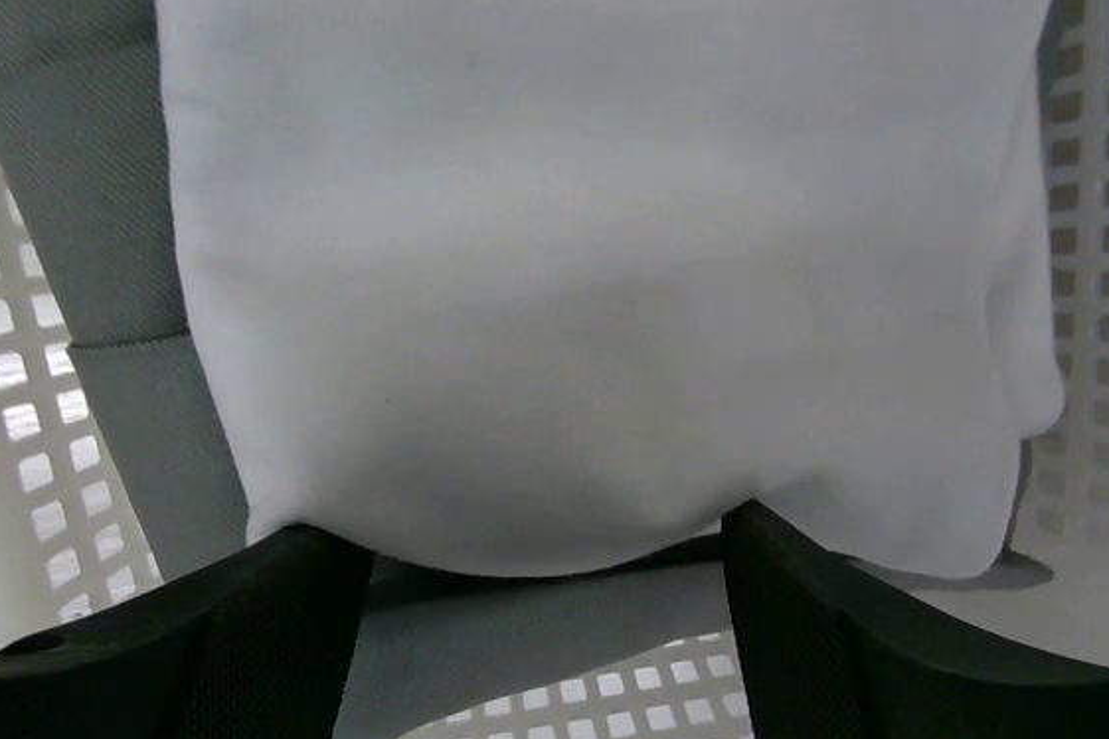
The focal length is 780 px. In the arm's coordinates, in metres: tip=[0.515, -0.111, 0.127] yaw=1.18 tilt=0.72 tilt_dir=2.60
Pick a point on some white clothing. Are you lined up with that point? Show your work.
White clothing: at (599, 234)
Going straight down, the gripper lands at: (546, 505)
Error right in the picture ≈ 0.007 m
Error up in the picture ≈ 0.049 m
Picture right, in the arm's axes = (cos(yaw), sin(yaw)) = (cos(1.18), sin(1.18)) = (0.381, 0.925)
Picture up, in the arm's axes = (-sin(yaw), cos(yaw)) = (-0.925, 0.381)
Move = error right × picture right + error up × picture up = 0.007 × (0.381, 0.925) + 0.049 × (-0.925, 0.381) = (-0.043, 0.025) m
Target = tip + move = (0.515, -0.111) + (-0.043, 0.025) = (0.472, -0.086) m
Length of the move = √((-0.043)² + 0.025²) = 0.050 m
Lined up (within 0.02 m)? 0.050 ≥ 0.02, so no
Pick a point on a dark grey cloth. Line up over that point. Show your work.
Dark grey cloth: at (503, 637)
Going straight down, the gripper lands at: (546, 505)
Error right in the picture ≈ -0.009 m
Error up in the picture ≈ -0.028 m
Picture right, in the arm's axes = (cos(yaw), sin(yaw)) = (cos(1.18), sin(1.18)) = (0.381, 0.925)
Picture up, in the arm's axes = (-sin(yaw), cos(yaw)) = (-0.925, 0.381)
Move = error right × picture right + error up × picture up = -0.009 × (0.381, 0.925) + (-0.028) × (-0.925, 0.381) = (0.022, -0.019) m
Target = tip + move = (0.515, -0.111) + (0.022, -0.019) = (0.537, -0.130) m
Length of the move = √(0.022² + (-0.019)²) = 0.029 m
Lined up already (within 0.02 m)? 0.029 ≥ 0.02, so no
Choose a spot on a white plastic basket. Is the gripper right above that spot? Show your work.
White plastic basket: at (6, 392)
Going straight down, the gripper lands at: (546, 505)
Error right in the picture ≈ -0.102 m
Error up in the picture ≈ 0.021 m
Picture right, in the arm's axes = (cos(yaw), sin(yaw)) = (cos(1.18), sin(1.18)) = (0.381, 0.925)
Picture up, in the arm's axes = (-sin(yaw), cos(yaw)) = (-0.925, 0.381)
Move = error right × picture right + error up × picture up = -0.102 × (0.381, 0.925) + 0.021 × (-0.925, 0.381) = (-0.058, -0.086) m
Target = tip + move = (0.515, -0.111) + (-0.058, -0.086) = (0.457, -0.197) m
Length of the move = √((-0.058)² + (-0.086)²) = 0.104 m
Lined up (within 0.02 m)? 0.104 ≥ 0.02, so no
